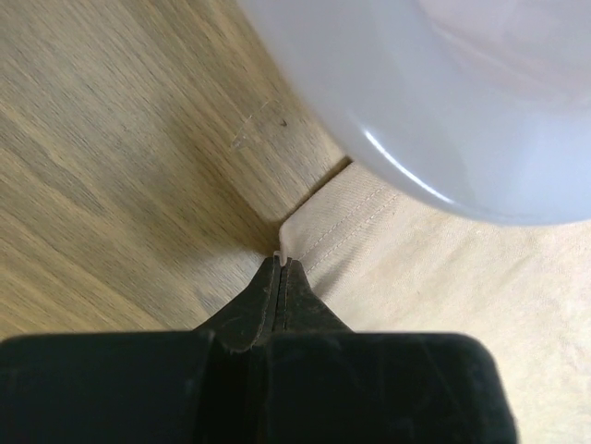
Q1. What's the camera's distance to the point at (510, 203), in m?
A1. The distance from the camera to the point at (510, 203) is 0.154 meters.

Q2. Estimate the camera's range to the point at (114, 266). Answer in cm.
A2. Along the camera's viewing axis, the point at (114, 266) is 14.6 centimeters out.

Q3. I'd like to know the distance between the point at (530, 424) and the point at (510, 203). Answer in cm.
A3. The distance of the point at (530, 424) from the point at (510, 203) is about 20.6 centimeters.

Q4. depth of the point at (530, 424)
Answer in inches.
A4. Looking through the camera, the point at (530, 424) is about 10.4 inches away.

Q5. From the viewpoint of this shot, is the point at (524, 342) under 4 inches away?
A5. No.

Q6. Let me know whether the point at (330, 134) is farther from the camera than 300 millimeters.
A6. No.

